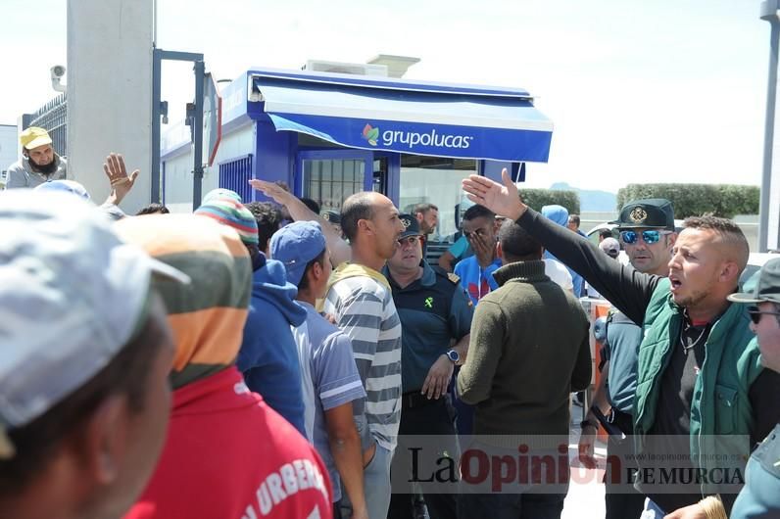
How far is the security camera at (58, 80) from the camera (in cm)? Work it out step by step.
Edges: (57, 64), (58, 92)
True size ~ 24.7 cm
Size in the image = sqrt((58 - 57)**2 + (92 - 64)**2) = 28 px
Focal length ~ 730 px
Depth = focal length * true size / size in the image = 730 * 24.7 / 28 = 644.0 cm
